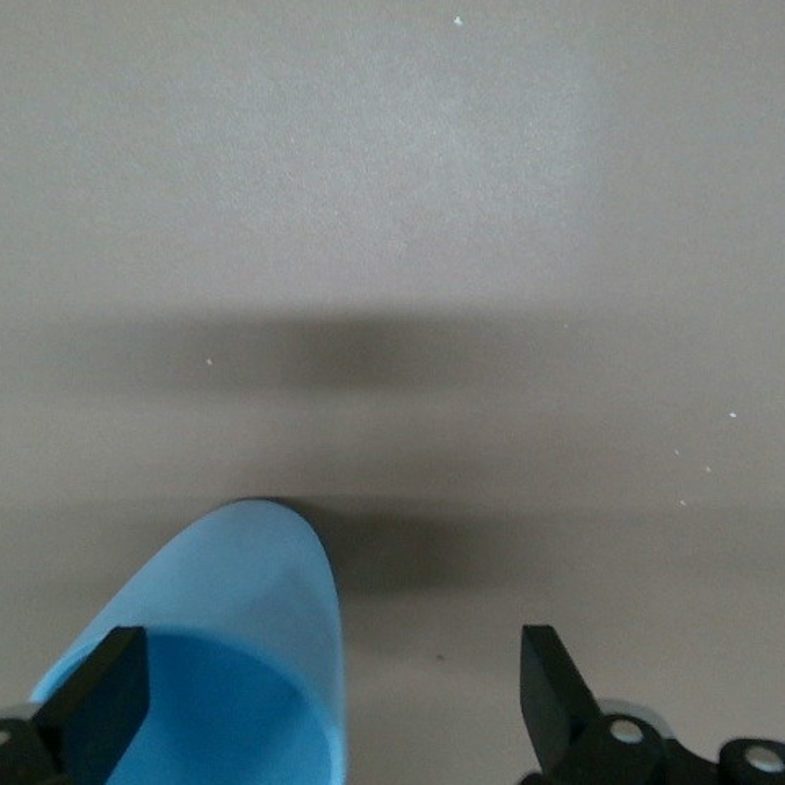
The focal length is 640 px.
Is the small light-blue tapered plastic cup less than 6.1 centimetres away from the gripper tips or not?
=> Yes.
